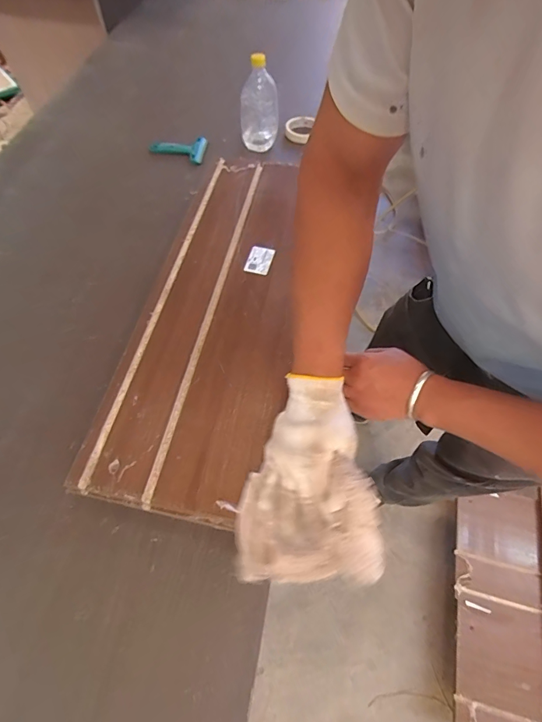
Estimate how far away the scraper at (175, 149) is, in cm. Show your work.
Edge pixels: (150, 145), (203, 159)
Physical span ≈ 14.0 cm
Span in pixels = √((203 − 150)² + (159 − 145)²) = 55 px
Focal length ≈ 380 px
Distance = focal length × physical span ÷ span in pixels = 380 × 14.0 ÷ 55 = 96.7 cm
